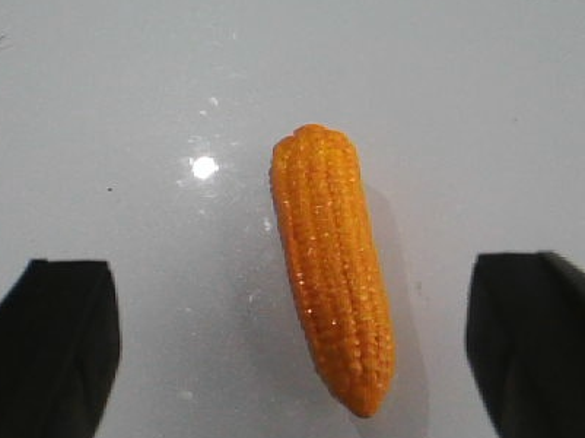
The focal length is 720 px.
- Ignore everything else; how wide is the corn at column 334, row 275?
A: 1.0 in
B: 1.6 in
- B: 1.6 in
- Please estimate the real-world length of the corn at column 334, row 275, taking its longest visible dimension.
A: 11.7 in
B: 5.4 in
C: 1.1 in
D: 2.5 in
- B: 5.4 in
